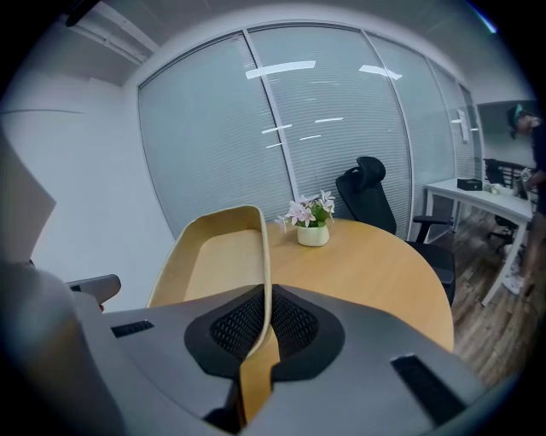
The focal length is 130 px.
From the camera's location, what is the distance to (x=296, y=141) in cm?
61.2

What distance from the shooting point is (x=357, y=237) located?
373 millimetres

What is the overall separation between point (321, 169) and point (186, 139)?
0.789 metres

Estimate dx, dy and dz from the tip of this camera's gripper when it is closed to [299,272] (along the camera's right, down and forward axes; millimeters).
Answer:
(70, 79, 197)

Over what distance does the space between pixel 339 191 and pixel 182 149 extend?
855 millimetres

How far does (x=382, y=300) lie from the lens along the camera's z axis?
0.164 metres

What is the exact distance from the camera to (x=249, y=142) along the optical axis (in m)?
0.613

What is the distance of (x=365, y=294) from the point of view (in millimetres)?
190

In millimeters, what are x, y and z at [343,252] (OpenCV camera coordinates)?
(193, 90, 326)

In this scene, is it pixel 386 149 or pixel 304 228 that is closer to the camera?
pixel 304 228

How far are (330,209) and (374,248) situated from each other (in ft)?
0.552

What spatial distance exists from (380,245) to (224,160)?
77.0 cm

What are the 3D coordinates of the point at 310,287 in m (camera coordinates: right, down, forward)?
(0.079, 0.144, 0.250)

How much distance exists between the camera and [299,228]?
418 millimetres

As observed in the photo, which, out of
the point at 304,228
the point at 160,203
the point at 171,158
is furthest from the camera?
the point at 160,203

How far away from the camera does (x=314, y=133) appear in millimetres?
594

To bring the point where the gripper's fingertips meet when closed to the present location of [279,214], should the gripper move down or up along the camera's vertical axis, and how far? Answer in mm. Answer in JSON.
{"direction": "up", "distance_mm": 87}

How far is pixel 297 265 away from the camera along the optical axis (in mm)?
334

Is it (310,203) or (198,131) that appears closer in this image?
(310,203)

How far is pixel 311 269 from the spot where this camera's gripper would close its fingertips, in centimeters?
23.2

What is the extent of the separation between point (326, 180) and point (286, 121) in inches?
15.36

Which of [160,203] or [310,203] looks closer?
[310,203]

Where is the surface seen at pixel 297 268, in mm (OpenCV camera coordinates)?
(61, 127, 321)

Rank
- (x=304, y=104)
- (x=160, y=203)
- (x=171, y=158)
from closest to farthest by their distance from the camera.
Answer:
1. (x=304, y=104)
2. (x=171, y=158)
3. (x=160, y=203)

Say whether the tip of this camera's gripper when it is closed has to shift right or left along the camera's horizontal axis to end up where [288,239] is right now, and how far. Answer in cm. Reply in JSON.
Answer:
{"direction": "right", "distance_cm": 6.5}

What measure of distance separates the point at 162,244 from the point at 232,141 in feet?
2.722

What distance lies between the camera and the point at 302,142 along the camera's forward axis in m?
0.613
